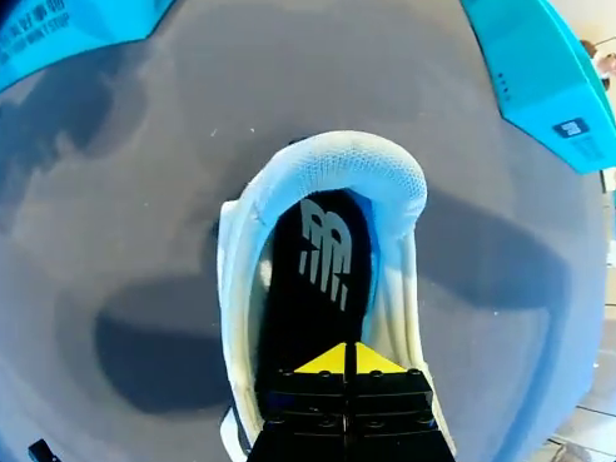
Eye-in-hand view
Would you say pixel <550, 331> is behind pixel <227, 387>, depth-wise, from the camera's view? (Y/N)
Y
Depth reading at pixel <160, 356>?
approximately 14.2 centimeters
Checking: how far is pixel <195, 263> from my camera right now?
approximately 15.6 centimeters
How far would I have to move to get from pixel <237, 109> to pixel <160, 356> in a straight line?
approximately 17.6 centimeters
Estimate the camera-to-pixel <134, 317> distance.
approximately 14.1 centimeters
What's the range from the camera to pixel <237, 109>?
approximately 17.1 centimeters
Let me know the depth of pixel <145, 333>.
approximately 14.2 centimeters
